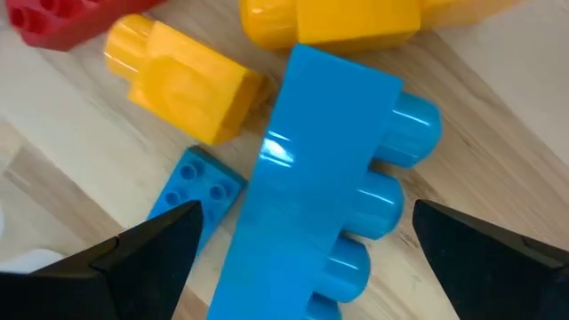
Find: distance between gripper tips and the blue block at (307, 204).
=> 0.6 centimeters
